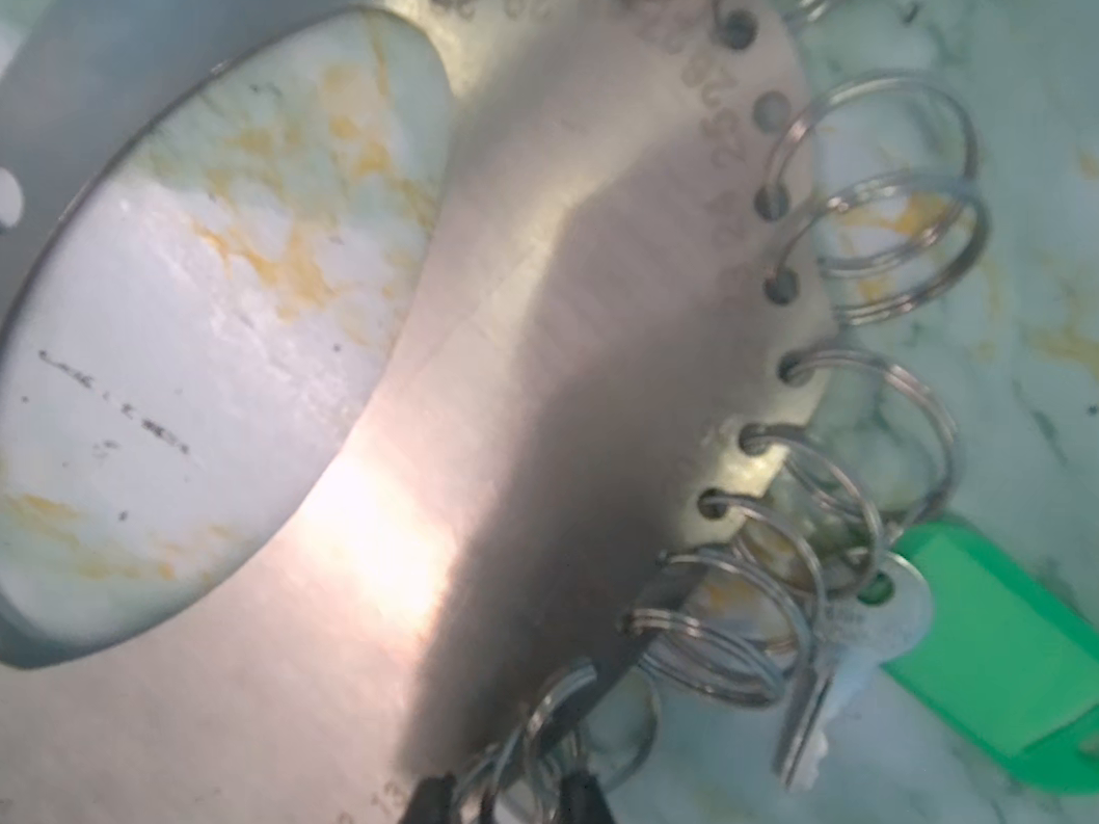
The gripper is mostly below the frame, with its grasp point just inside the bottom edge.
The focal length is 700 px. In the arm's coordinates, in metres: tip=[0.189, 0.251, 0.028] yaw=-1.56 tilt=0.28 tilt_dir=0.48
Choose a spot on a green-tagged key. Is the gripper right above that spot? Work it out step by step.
Green-tagged key: pixel (1035, 673)
Spot straight below the gripper: (502, 754)
Offset right in the image ≈ 0.072 m
Offset up in the image ≈ 0.017 m
Image right, in the arm's axes = (cos(yaw), sin(yaw)) = (cos(-1.56), sin(-1.56)) = (0.011, -1.000)
Image up, in the arm's axes = (-sin(yaw), cos(yaw)) = (1.000, 0.011)
Move = offset right · image right + offset up · image up = 0.072 · (0.011, -1.000) + 0.017 · (1.000, 0.011) = (0.018, -0.072) m
Goal = tip + move = (0.189, 0.251) + (0.018, -0.072) = (0.207, 0.179) m
Distance to move = √(0.018² + (-0.072)²) = 0.074 m
Lined up (within 0.02 m)? 0.074 ≥ 0.02, so no
